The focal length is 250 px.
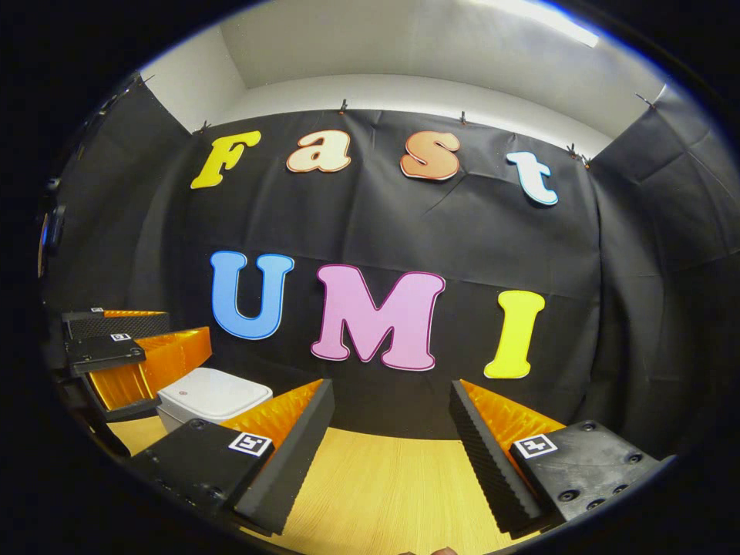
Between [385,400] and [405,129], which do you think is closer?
[385,400]

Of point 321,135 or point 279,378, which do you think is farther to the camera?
point 321,135

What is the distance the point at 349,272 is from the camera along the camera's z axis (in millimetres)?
711

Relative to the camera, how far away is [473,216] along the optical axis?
27.91 inches

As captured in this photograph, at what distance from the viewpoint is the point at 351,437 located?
2.185 feet

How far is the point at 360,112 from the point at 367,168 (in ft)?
1.32

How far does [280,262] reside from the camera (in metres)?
0.74

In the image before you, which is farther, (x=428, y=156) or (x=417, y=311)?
(x=428, y=156)

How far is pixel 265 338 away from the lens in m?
0.73

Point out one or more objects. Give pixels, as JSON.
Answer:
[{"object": "wooden table", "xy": [383, 478]}, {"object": "white bin", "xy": [210, 395]}]

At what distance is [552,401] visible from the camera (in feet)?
1.93

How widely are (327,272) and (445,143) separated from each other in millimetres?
708

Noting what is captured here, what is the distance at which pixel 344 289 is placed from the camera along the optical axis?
0.70 metres

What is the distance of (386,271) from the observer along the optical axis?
0.70 m

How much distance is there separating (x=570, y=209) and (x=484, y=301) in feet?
1.93

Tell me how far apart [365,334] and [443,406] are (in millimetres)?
367

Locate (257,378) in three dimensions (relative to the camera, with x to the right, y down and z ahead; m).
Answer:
(-0.403, 0.396, 0.728)

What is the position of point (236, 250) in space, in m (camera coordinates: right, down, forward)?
(-0.466, -0.107, 0.759)
